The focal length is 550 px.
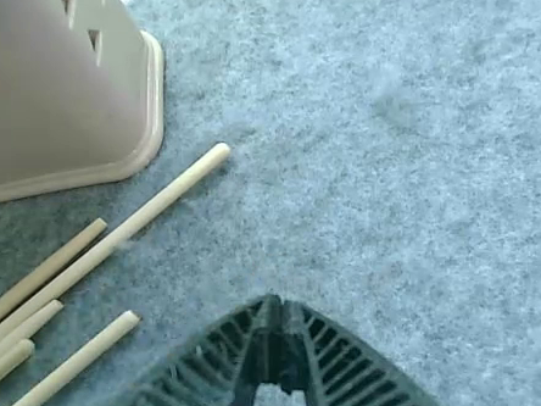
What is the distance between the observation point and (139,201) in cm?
20.7

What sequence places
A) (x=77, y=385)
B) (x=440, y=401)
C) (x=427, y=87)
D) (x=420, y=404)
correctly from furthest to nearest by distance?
(x=427, y=87) → (x=77, y=385) → (x=440, y=401) → (x=420, y=404)

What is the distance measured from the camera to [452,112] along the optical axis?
194mm

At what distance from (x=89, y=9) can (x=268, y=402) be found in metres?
0.135

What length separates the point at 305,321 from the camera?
4.51 inches

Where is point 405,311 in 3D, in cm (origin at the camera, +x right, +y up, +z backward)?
(4.2, -3.4, -16.7)

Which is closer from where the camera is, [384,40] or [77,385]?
[77,385]

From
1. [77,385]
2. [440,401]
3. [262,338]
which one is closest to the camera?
[262,338]

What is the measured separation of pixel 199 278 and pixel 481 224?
0.095 m

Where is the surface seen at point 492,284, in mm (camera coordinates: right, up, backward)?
(68, -25, -164)

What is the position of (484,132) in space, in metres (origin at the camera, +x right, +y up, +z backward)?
(0.075, 0.025, -0.188)

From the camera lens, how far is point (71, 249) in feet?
0.655

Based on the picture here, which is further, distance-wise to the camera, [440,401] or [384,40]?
[384,40]

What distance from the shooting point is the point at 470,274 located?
16.7 centimetres

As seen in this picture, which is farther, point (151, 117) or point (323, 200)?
point (151, 117)

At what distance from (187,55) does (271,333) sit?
0.514 feet

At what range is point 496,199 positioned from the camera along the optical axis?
176mm

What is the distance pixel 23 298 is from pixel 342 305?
110mm

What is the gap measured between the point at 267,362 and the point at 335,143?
0.348ft

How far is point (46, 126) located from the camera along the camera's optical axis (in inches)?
7.30

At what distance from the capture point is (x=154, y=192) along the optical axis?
8.18 inches

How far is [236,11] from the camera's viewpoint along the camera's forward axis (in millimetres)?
240

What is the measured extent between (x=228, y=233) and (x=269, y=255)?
0.69 inches
